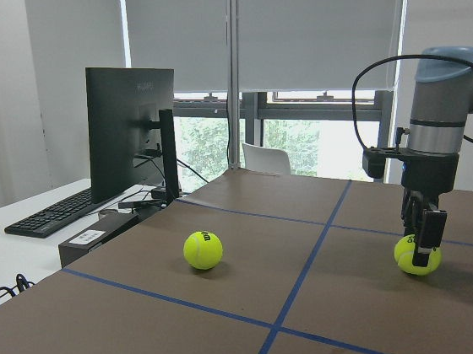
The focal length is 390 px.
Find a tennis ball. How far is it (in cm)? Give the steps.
Pixel: (203, 250)
Edges: (183, 250), (222, 250)
Size in pixels = 222 − 183 = 39 px
Real size ≈ 6.8 cm
Depth = focal length × real size / size in pixels = 390 × 6.8 / 39 = 68.0 cm
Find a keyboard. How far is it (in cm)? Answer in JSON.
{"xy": [50, 220], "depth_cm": 117.2}
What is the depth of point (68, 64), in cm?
226.2
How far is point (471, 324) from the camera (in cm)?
53.0
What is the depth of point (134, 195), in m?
1.403
